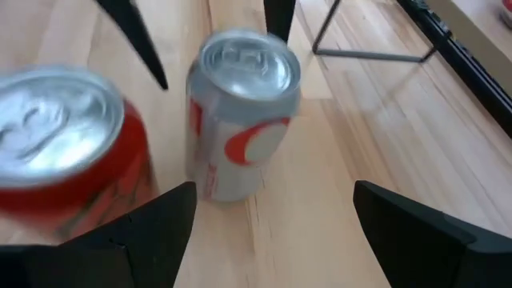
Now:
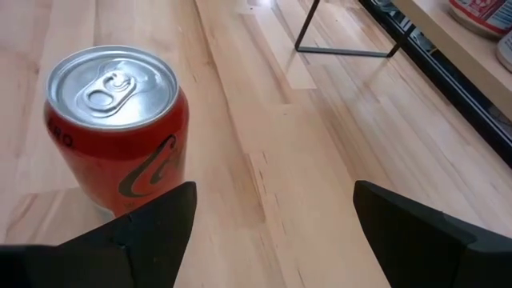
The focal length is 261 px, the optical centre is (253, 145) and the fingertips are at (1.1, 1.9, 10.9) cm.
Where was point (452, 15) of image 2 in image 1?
[504, 20]
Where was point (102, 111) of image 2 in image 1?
[22, 156]
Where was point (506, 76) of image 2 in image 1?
out of view
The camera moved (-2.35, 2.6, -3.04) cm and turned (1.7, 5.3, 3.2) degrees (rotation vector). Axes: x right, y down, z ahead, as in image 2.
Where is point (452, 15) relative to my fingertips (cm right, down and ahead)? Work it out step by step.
Match in image 1: (504, 20)
Lens distortion: small, but there's too little parallax to triangulate reliably
Estimated depth ≈ 22.2 cm
Right of the camera ≈ 17.2 cm
Down from the camera ≈ -11.2 cm
Offset = (right, down, depth) − fingertips = (17.2, -11.2, 22.2) − (1.1, 1.9, 10.9) = (16.1, -13.1, 11.3) cm
Is that point where the fingertips would close? no
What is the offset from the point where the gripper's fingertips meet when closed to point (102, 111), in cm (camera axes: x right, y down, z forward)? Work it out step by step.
Match in image 1: (22, 156)
Lens distortion: small
Corrected for the turn = (22, 156) rotated by (-1.7, -5.3, -3.2) degrees = (-24, 180)
Shift in x = -24 − 102 = -126 px
Pixels from centre = -24 − 253 = -277 px
Depth = (focal length × move right − pixels from centre × move ahead) ÷ shift = (261 × (-2.35) − (-277) × (-3.04)) ÷ (-126) = (-613.35 − 842.08) ÷ (-126) = -1455.43 ÷ (-126) = 11.6 cm
Right of the camera = (x − centre x) × depth ÷ focal length = (102 − 253) × 11.6 ÷ 261 = -6.7 cm
Down from the camera = (y − centre y) × depth ÷ focal length = (111 − 145) × 11.6 ÷ 261 = -1.5 cm
Offset = (right, down, depth) − fingertips = (-6.7, -1.5, 11.6) − (1.1, 1.9, 10.9) = (-7.8, -3.4, 0.7) cm
Is that point where the fingertips would close? no
